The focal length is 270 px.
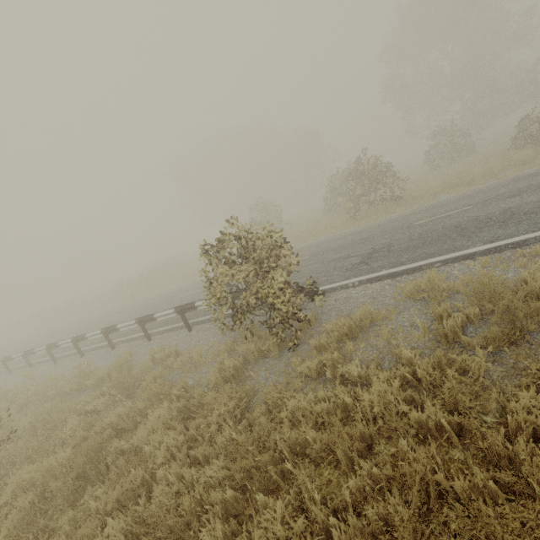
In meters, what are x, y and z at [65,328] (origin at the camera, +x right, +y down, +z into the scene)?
(-15.25, 4.37, 20.12)

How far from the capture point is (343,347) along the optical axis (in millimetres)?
5004

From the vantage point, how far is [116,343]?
36.6 feet

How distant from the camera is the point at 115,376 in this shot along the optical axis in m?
6.43

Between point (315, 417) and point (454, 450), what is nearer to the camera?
point (454, 450)

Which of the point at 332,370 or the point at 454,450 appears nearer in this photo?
the point at 454,450

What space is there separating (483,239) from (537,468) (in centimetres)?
583

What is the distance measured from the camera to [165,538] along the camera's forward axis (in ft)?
10.4

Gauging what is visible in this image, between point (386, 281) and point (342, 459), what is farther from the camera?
point (386, 281)

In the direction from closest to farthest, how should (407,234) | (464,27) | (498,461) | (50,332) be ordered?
1. (498,461)
2. (407,234)
3. (50,332)
4. (464,27)

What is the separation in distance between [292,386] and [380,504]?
2.17 metres

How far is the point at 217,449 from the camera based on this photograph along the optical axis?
3.75 m

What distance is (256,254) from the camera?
5277mm

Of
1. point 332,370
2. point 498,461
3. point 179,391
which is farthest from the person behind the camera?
point 179,391

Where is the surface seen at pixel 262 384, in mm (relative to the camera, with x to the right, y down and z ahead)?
(-132, 2111, 4984)

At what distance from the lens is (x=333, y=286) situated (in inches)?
298

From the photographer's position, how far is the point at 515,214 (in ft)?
23.1

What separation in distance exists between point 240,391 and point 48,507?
140 inches

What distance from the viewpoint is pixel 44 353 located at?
14.5 m

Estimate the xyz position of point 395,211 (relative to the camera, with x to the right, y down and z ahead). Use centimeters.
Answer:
(674, -315, 1452)

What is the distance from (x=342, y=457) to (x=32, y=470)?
4911mm

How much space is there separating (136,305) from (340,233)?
13470mm
